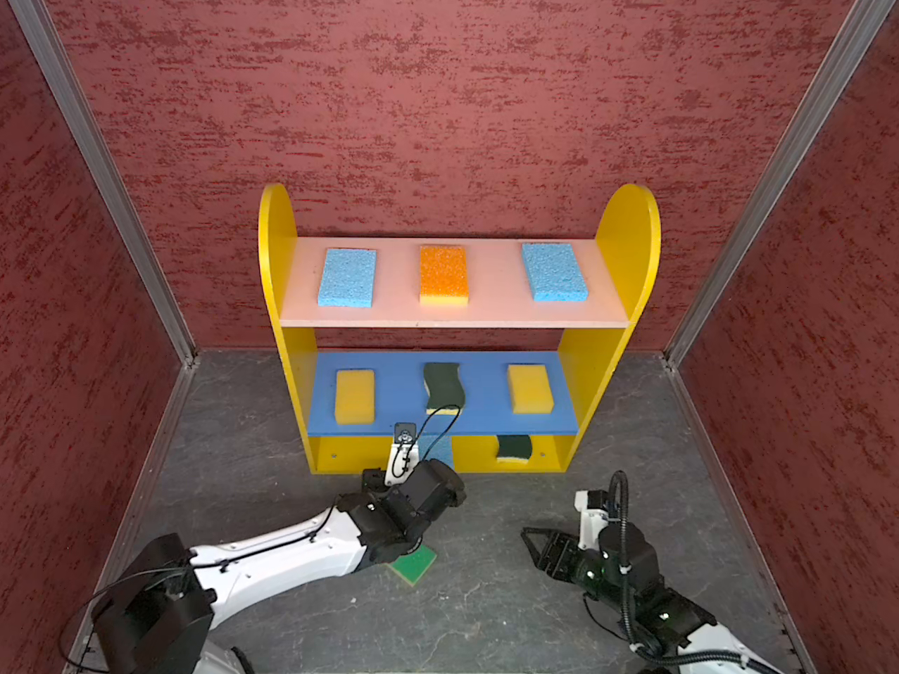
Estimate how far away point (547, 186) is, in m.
0.936
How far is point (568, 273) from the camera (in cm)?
75.7
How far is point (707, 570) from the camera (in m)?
0.911
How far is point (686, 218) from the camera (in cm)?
99.2
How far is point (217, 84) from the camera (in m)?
0.813
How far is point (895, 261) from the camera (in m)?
0.707
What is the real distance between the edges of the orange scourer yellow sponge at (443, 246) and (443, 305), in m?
0.112
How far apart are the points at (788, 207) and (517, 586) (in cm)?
82.6
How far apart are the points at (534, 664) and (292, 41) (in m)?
1.027
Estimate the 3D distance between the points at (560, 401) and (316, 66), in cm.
69.0
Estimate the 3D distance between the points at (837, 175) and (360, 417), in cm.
86.3
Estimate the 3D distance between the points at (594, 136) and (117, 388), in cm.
98.1
